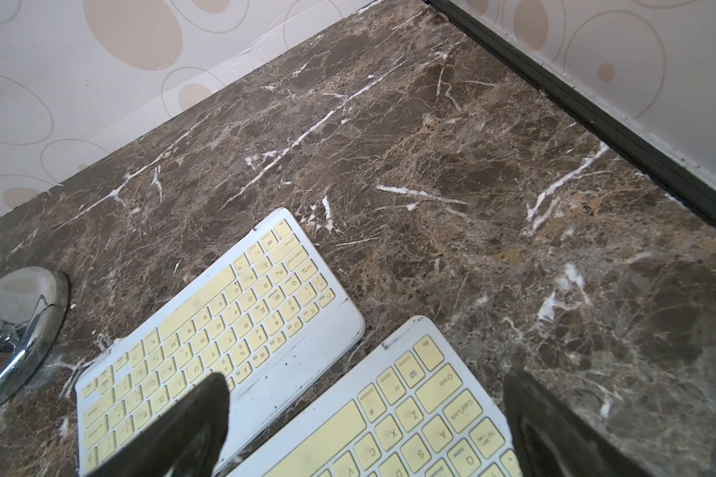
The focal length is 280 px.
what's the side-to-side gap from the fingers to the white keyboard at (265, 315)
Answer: 8.6 cm left.
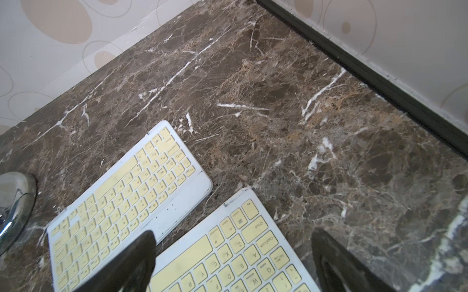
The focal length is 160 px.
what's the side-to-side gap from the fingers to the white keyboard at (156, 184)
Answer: 11.2 cm left.
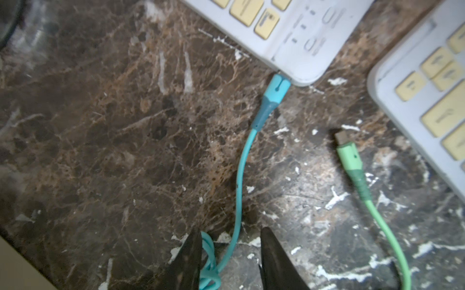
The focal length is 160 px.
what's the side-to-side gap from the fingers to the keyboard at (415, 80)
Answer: 10.1 cm right.
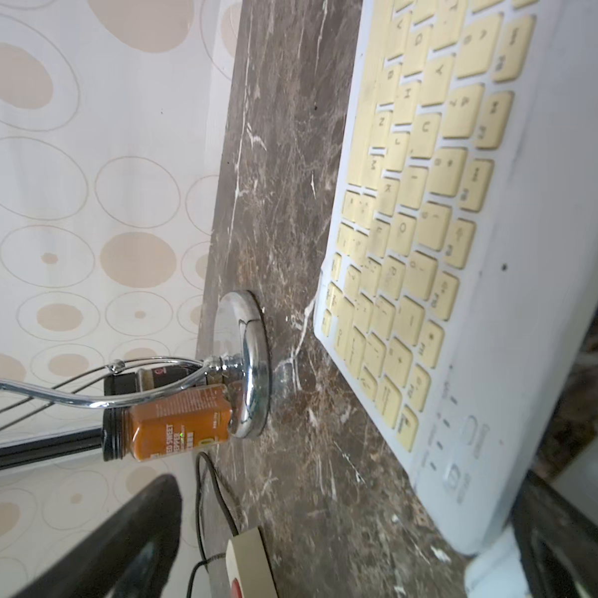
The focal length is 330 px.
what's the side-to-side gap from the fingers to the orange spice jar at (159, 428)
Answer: 16.7 cm left.
